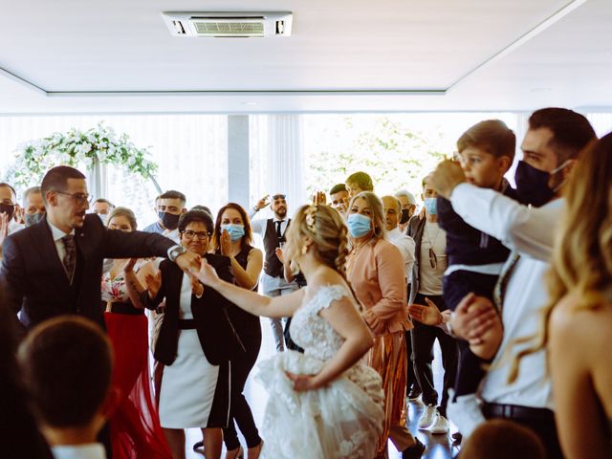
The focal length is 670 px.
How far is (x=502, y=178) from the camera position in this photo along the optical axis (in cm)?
216

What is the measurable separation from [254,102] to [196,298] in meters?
6.54

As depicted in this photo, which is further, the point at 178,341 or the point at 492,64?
the point at 492,64

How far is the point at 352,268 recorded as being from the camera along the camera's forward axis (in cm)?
399

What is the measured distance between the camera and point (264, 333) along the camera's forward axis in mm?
9234

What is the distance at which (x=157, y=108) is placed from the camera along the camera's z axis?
1033 cm

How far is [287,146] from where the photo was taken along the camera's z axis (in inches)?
434

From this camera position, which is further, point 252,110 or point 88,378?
point 252,110

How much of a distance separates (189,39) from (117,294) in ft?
10.6

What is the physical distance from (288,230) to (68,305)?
115cm

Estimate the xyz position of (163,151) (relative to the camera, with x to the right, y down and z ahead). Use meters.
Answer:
(-2.38, -1.31, 11.27)

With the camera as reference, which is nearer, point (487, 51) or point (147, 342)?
point (147, 342)

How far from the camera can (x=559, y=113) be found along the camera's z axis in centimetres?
194

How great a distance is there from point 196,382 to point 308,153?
11042mm

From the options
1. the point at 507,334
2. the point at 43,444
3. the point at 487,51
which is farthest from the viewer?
the point at 487,51

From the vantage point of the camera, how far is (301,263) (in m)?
2.90

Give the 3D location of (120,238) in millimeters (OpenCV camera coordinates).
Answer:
(-958, 47, 3457)

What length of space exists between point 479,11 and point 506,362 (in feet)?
14.8

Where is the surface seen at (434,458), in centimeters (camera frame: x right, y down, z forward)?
(83, 148, 435)

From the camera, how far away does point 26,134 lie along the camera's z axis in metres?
11.2

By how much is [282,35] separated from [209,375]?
377 centimetres

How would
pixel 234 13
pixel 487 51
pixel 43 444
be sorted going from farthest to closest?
pixel 487 51, pixel 234 13, pixel 43 444

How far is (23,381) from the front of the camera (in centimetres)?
131
